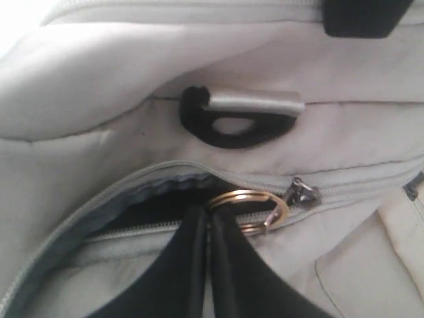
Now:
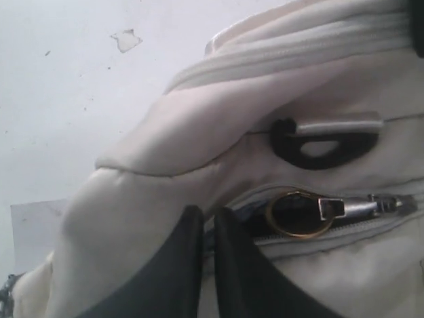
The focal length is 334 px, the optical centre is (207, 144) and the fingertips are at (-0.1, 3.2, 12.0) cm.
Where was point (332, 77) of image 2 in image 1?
[256, 44]
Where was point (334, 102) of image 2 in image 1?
[255, 74]
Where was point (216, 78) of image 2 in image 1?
[110, 16]
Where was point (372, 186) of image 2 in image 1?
[279, 173]
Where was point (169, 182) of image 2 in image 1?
[27, 149]
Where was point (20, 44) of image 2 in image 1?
out of view
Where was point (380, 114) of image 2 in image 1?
[302, 96]
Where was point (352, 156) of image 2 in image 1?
[265, 139]
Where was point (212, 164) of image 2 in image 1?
[97, 131]
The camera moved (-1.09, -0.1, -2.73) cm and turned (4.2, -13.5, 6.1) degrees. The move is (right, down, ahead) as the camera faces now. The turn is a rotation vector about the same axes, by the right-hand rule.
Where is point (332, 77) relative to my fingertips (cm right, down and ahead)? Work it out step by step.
Match in image 1: (256, 44)
Lens distortion: small
Corrected for the turn = (256, 44) rotated by (-4.2, 13.5, -6.1) degrees = (328, 56)
Disparity in y = 56 - 77 = -21 px
Pixels from centre = 56 - 144 = -88 px
Depth = (focal length × move down - pixels from centre × move ahead) / disparity = (334 × (-0.1) - (-88) × (-2.73)) / (-21) = (-33.4 - 240.24) / (-21) = -273.64 / (-21) = 13.0 cm
Right of the camera = (x - centre x) × depth / focal length = (332 - 207) × 13.0 / 334 = 4.9 cm
Down from the camera = (y - centre y) × depth / focal length = (77 - 144) × 13.0 / 334 = -2.6 cm
Offset = (right, down, depth) - fingertips = (4.9, -2.6, 13.0) - (-0.1, 3.2, 12.0) = (5.0, -5.8, 1.0) cm
Is that point where the fingertips would close? no
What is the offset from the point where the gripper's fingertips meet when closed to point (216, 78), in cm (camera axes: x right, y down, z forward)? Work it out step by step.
Match in image 1: (110, 16)
Lens distortion: small
Corrected for the turn = (110, 16) rotated by (-4.2, 13.5, -6.1) degrees = (182, 54)
Disparity in x = 182 - 216 = -34 px
Pixels from centre = 182 - 207 = -25 px
Depth = (focal length × move right - pixels from centre × move ahead) / disparity = (334 × (-1.09) - (-25) × (-2.73)) / (-34) = (-364.06 - 68.25) / (-34) = -432.31 / (-34) = 12.7 cm
Right of the camera = (x - centre x) × depth / focal length = (216 - 207) × 12.7 / 334 = 0.3 cm
Down from the camera = (y - centre y) × depth / focal length = (78 - 144) × 12.7 / 334 = -2.5 cm
Offset = (right, down, depth) - fingertips = (0.3, -2.5, 12.7) - (-0.1, 3.2, 12.0) = (0.4, -5.7, 0.7) cm
Is that point where the fingertips would close? no
